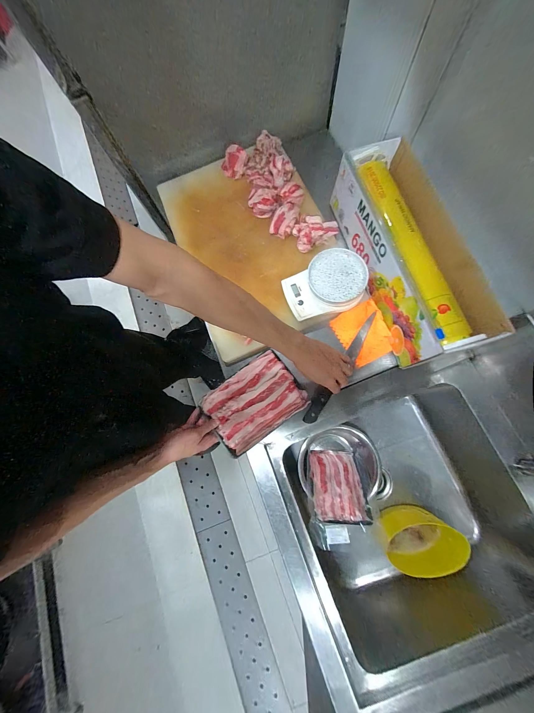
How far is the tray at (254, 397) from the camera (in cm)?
54.6
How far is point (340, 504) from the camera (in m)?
0.708
